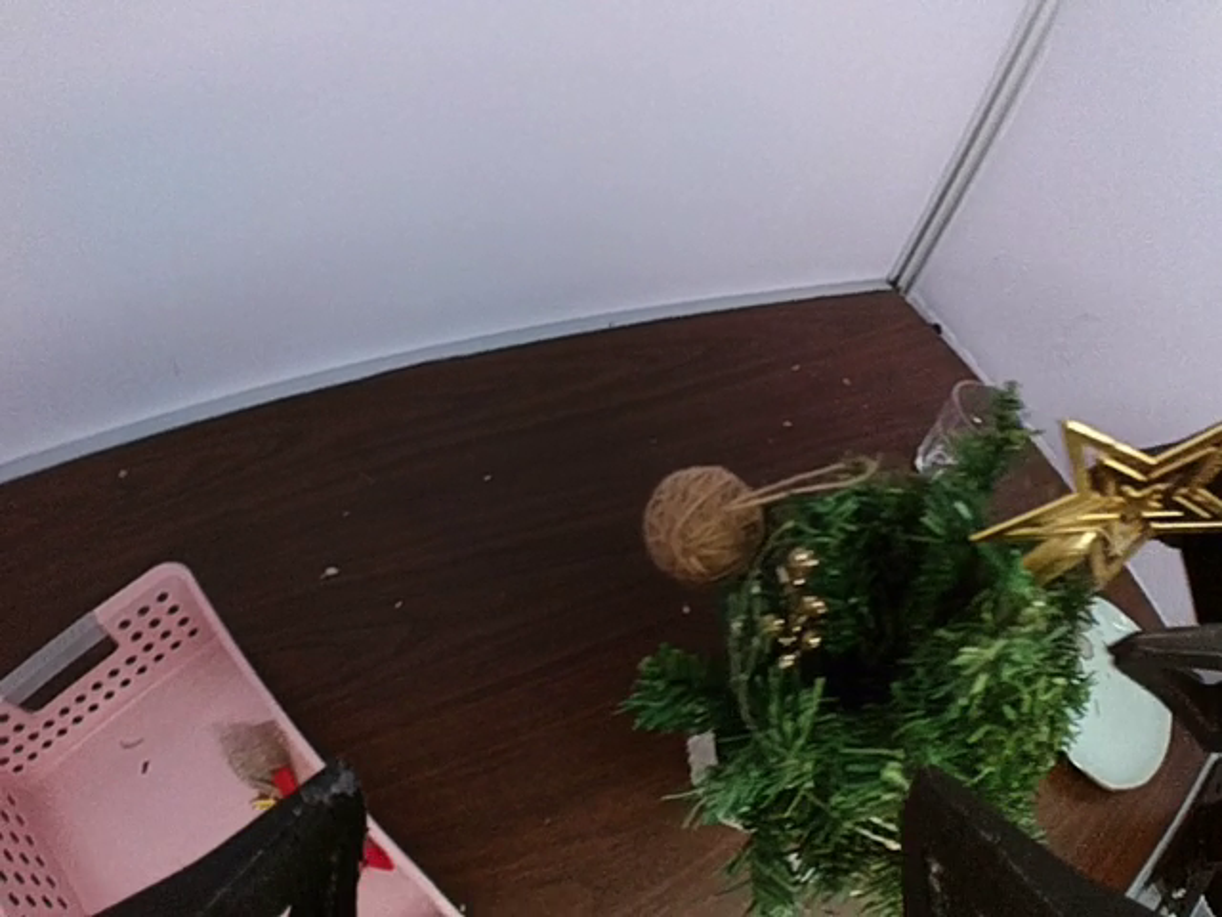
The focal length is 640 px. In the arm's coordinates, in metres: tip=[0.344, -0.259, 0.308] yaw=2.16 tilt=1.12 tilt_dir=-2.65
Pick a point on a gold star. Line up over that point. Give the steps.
Gold star: at (1135, 497)
Where the gripper would land: (525, 885)
Error right in the picture ~ 0.129 m
Error up in the picture ~ 0.064 m
Picture right, in the arm's axes = (cos(yaw), sin(yaw)) = (cos(2.16), sin(2.16)) = (-0.556, 0.831)
Picture up, in the arm's axes = (-sin(yaw), cos(yaw)) = (-0.831, -0.556)
Move = error right * picture right + error up * picture up = 0.129 * (-0.556, 0.831) + 0.064 * (-0.831, -0.556) = (-0.125, 0.072) m
New position = tip + move = (0.344, -0.259) + (-0.125, 0.072) = (0.219, -0.187) m
Length of the move = sqrt((-0.125)**2 + 0.072**2) = 0.144 m
Lined up before moving (within 0.02 m)? 0.144 >= 0.02, so no
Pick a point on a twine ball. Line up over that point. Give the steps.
Twine ball: at (701, 524)
Where the gripper would land: (525, 885)
Error right in the picture ~ 0.053 m
Error up in the picture ~ 0.141 m
Picture right, in the arm's axes = (cos(yaw), sin(yaw)) = (cos(2.16), sin(2.16)) = (-0.556, 0.831)
Picture up, in the arm's axes = (-sin(yaw), cos(yaw)) = (-0.831, -0.556)
Move = error right * picture right + error up * picture up = 0.053 * (-0.556, 0.831) + 0.141 * (-0.831, -0.556) = (-0.147, -0.034) m
New position = tip + move = (0.344, -0.259) + (-0.147, -0.034) = (0.197, -0.293) m
Length of the move = sqrt((-0.147)**2 + (-0.034)**2) = 0.151 m
Lined up before moving (within 0.02 m)? 0.151 >= 0.02, so no
